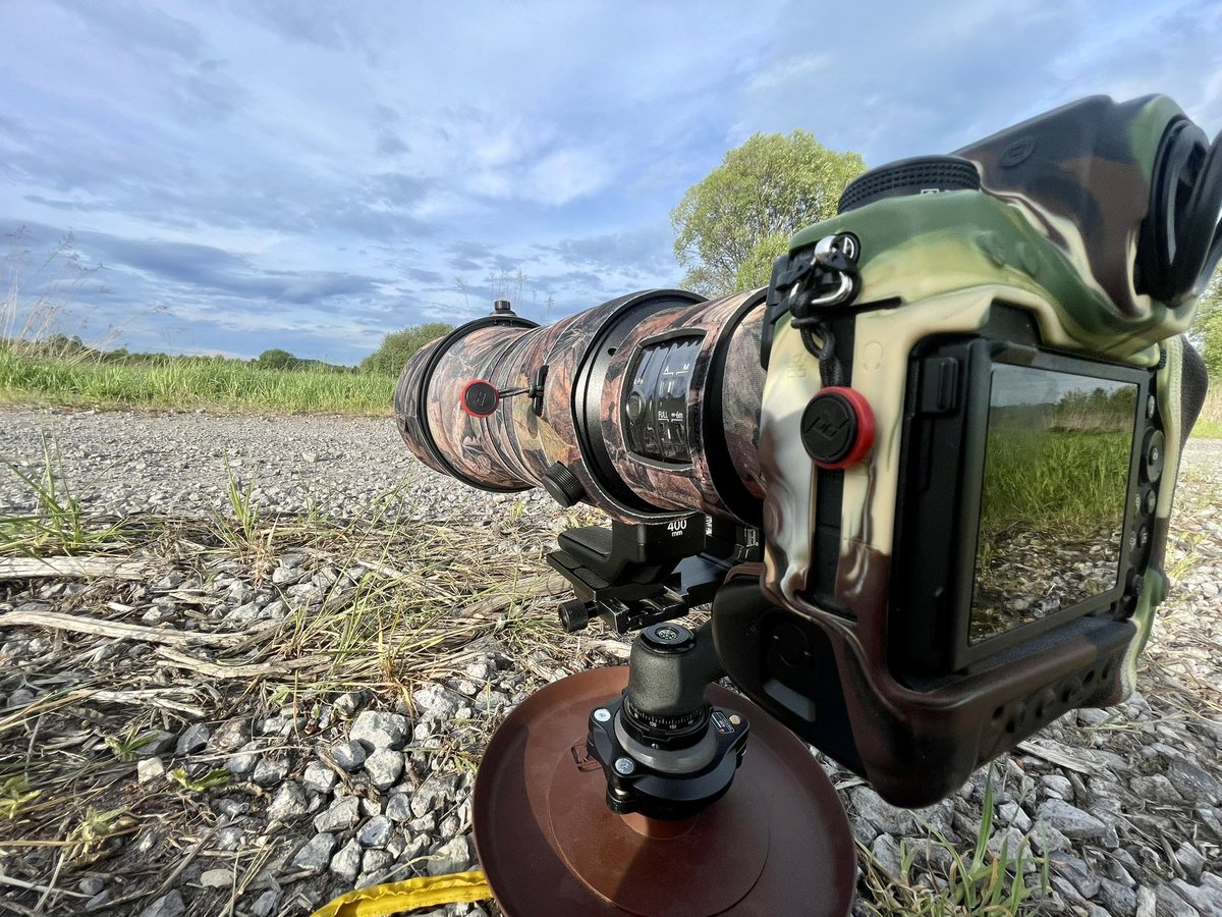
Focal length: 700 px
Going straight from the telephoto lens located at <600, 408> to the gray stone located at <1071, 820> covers 32 cm.
